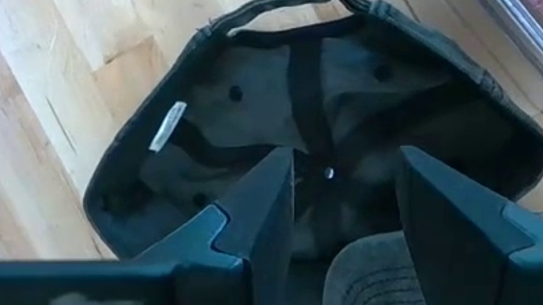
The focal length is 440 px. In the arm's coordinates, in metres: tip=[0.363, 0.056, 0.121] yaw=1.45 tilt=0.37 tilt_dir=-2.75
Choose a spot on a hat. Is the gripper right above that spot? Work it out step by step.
Hat: at (355, 86)
Where the gripper would land: (376, 124)
Offset right in the image ≈ -0.012 m
Offset up in the image ≈ 0.021 m
Image right, in the arm's axes = (cos(yaw), sin(yaw)) = (cos(1.45), sin(1.45)) = (0.121, 0.993)
Image up, in the arm's axes = (-sin(yaw), cos(yaw)) = (-0.993, 0.121)
Move = offset right × image right + offset up × image up = -0.012 × (0.121, 0.993) + 0.021 × (-0.993, 0.121) = (-0.022, -0.009) m
New position = tip + move = (0.363, 0.056) + (-0.022, -0.009) = (0.341, 0.047) m
Length of the move = √((-0.022)² + (-0.009)²) = 0.024 m
Lined up (within 0.02 m)? 0.024 ≥ 0.02, so no
